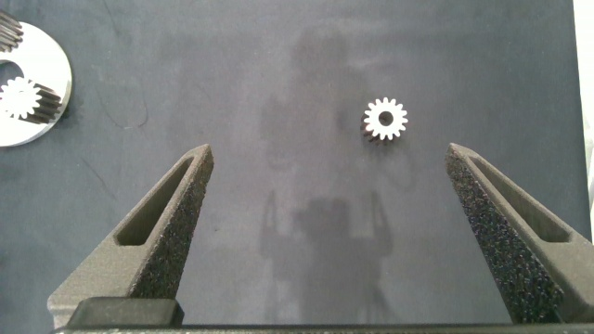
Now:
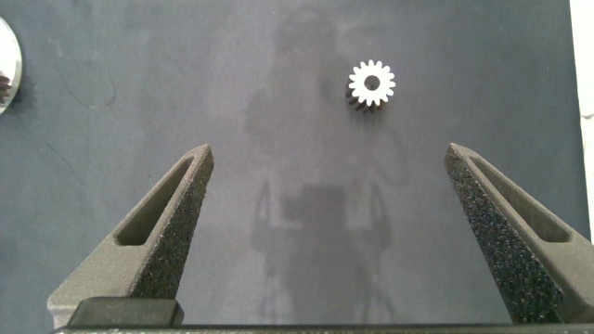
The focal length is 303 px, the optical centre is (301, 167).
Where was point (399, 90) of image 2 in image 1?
[411, 124]
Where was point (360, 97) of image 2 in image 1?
[374, 131]
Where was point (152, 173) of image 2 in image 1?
hidden
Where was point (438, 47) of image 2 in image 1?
[449, 86]
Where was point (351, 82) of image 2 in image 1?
[366, 117]
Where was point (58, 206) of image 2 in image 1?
[89, 218]
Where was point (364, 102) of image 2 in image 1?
[377, 136]
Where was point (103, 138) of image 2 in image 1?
[134, 157]
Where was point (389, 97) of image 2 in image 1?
[401, 132]
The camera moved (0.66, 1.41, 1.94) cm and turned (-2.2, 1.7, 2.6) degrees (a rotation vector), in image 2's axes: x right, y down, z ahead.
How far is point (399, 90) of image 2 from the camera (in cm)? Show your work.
Match in image 1: (411, 124)
Lens distortion: small
Without the rotation = (411, 124) rotated by (2.2, -1.7, -2.6) degrees = (399, 108)
Parallax in y = 108 − 90 = 18 px
Pixels from centre = 108 − 167 = -59 px
Depth = (focal length × move down − pixels from centre × move ahead) ÷ parallax = (303 × 1.41 − (-59) × 1.94) ÷ 18 = (427.23 − (-114.46)) ÷ 18 = 541.69 ÷ 18 = 30.1 cm
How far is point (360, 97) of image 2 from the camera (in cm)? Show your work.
Match in image 1: (374, 131)
Lens distortion: small
Without the rotation = (374, 131) rotated by (2.2, -1.7, -2.6) degrees = (363, 116)
Parallax in y = 116 − 97 = 19 px
Pixels from centre = 116 − 167 = -51 px
Depth = (focal length × move down − pixels from centre × move ahead) ÷ parallax = (303 × 1.41 − (-51) × 1.94) ÷ 19 = (427.23 − (-98.94)) ÷ 19 = 526.17 ÷ 19 = 27.7 cm
